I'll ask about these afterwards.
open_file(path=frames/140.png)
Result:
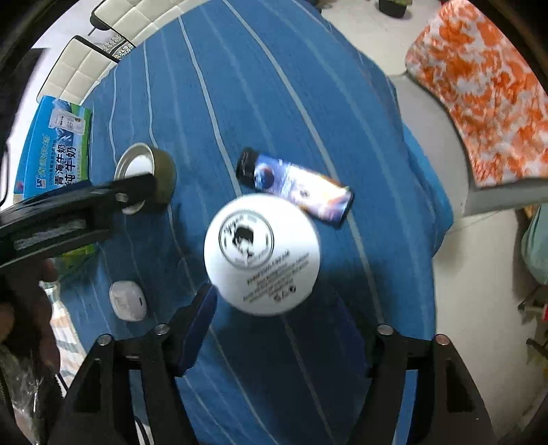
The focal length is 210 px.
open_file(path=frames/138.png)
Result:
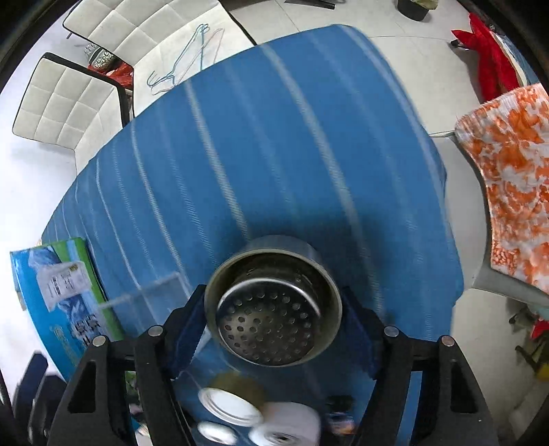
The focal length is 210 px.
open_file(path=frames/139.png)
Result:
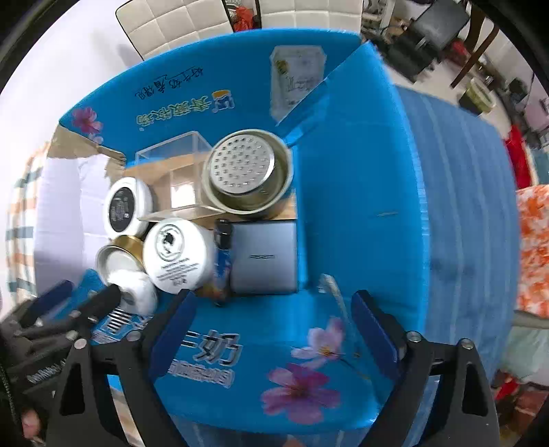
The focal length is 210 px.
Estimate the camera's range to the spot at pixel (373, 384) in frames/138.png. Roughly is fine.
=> Roughly 12 centimeters.
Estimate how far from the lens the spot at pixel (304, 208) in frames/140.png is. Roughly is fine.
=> Looks like 13 centimeters.
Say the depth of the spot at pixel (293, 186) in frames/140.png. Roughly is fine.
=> About 13 centimeters.
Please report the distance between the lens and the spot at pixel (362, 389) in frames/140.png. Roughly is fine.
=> 13 centimeters or so.
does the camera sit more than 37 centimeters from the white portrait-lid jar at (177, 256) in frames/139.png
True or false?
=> false
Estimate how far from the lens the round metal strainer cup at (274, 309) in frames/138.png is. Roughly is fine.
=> 8 centimeters from the camera.
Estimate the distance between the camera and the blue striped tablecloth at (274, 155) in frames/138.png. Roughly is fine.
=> Roughly 11 centimeters.
